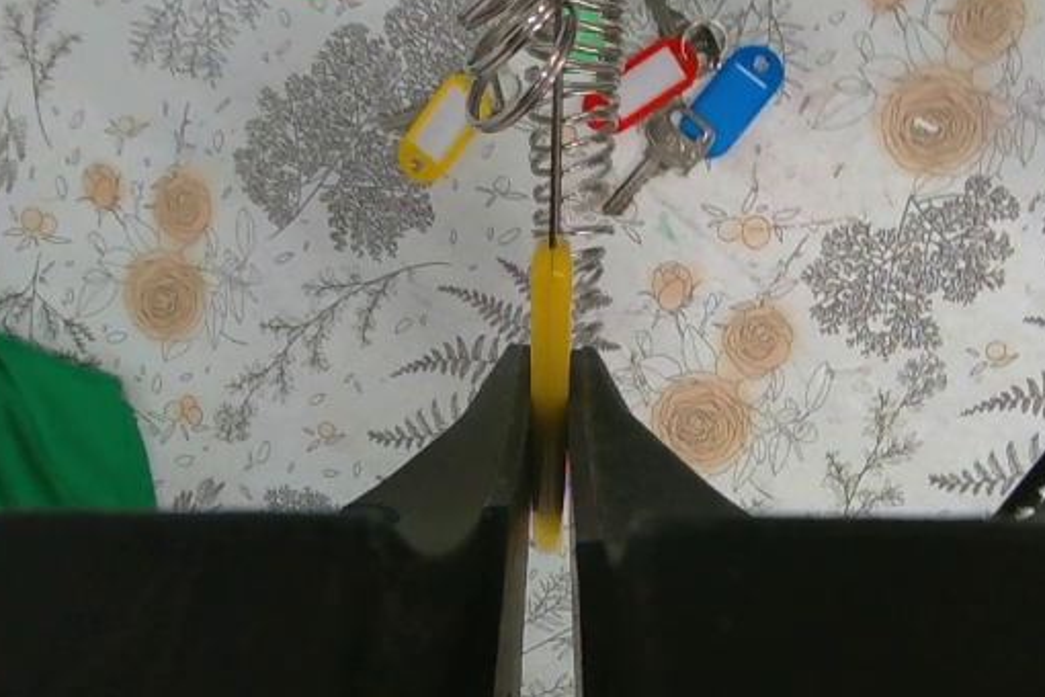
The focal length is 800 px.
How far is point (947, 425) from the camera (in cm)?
30.8
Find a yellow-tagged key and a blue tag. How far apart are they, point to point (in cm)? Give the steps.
Yellow-tagged key: pixel (437, 136), depth ≈ 31.9 cm
Blue tag: pixel (748, 80), depth ≈ 30.3 cm
Difference across the image ≈ 12.2 cm
Depth difference = 31.9 - 30.3 = 1.6 cm
Total distance = √(difference across the image² + depth difference²) = √(12.2² + 1.6²) = 12.3 cm
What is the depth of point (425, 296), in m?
0.331
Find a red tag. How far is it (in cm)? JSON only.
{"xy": [660, 70], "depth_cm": 30.6}
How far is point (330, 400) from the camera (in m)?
0.341
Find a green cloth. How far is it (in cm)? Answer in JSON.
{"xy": [15, 427], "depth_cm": 34.0}
